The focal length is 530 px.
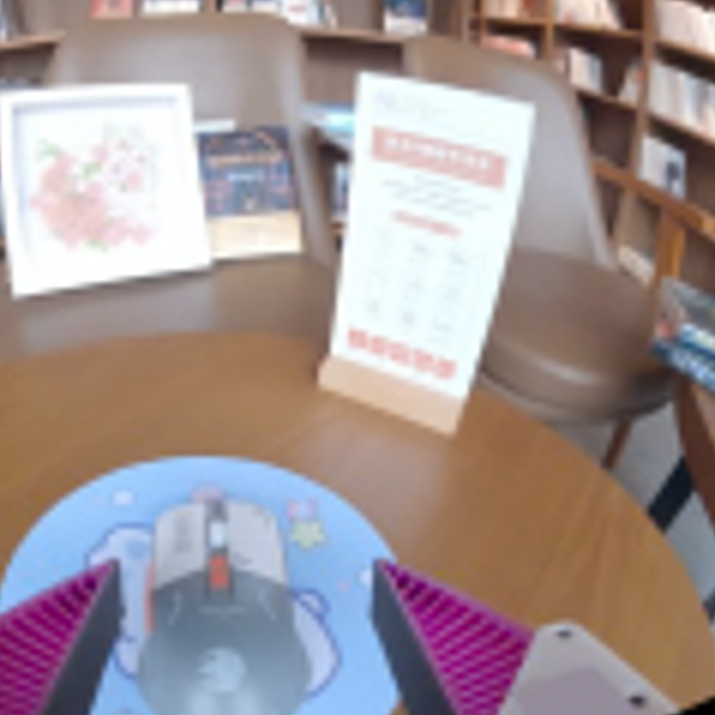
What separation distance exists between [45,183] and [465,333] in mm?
579

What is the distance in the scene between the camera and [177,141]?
685 mm

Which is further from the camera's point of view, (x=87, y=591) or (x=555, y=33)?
(x=555, y=33)

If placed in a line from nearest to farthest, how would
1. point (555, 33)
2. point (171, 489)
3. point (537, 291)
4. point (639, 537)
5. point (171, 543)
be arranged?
1. point (171, 543)
2. point (171, 489)
3. point (639, 537)
4. point (537, 291)
5. point (555, 33)

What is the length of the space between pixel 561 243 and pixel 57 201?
94.2 cm

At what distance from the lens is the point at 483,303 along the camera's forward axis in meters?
0.320

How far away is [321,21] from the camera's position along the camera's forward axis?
1.476 metres

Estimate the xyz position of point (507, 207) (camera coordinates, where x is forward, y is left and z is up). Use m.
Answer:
(0.283, -0.088, 0.084)

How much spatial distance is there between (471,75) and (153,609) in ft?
3.405

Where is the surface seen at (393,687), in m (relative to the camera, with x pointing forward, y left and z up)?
(0.201, -0.023, -0.145)

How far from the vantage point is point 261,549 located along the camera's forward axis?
0.716 feet

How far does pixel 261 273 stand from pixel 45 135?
365 millimetres

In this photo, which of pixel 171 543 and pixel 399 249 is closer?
pixel 171 543

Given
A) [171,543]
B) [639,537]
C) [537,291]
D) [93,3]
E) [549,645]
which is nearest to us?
[549,645]

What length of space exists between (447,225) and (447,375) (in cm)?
10.2

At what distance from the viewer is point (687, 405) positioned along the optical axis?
0.476m

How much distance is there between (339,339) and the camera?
1.232 feet

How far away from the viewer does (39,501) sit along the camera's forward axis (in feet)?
0.811

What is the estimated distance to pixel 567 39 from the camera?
2.450 m

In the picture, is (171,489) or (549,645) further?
(171,489)

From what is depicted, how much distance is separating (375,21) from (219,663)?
211.0cm

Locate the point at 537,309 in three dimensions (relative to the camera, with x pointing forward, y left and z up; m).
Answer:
(0.782, -0.283, 0.074)

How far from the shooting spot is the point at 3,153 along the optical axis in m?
0.532
